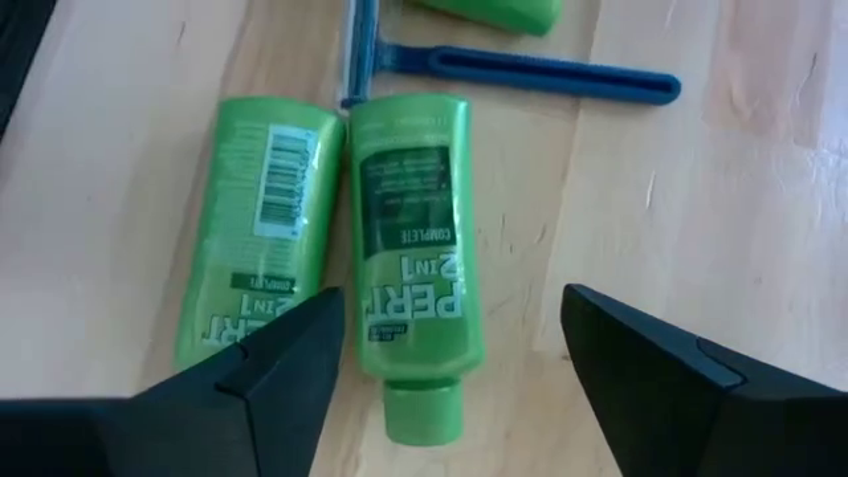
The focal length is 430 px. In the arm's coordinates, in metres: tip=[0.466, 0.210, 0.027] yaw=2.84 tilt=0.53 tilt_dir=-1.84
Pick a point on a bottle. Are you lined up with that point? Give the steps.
Bottle: at (419, 339)
Going straight down, the gripper lands at: (463, 312)
Error right in the picture ~ -0.012 m
Error up in the picture ~ -0.007 m
Picture right, in the arm's axes = (cos(yaw), sin(yaw)) = (cos(2.84), sin(2.84)) = (-0.955, 0.297)
Picture up, in the arm's axes = (-sin(yaw), cos(yaw)) = (-0.297, -0.955)
Move = error right * picture right + error up * picture up = -0.012 * (-0.955, 0.297) + (-0.007) * (-0.297, -0.955) = (0.014, 0.003) m
New position = tip + move = (0.466, 0.210) + (0.014, 0.003) = (0.480, 0.213) m
Length of the move = sqrt(0.014**2 + 0.003**2) = 0.014 m
Lined up (within 0.02 m)? 0.014 < 0.02, so yes
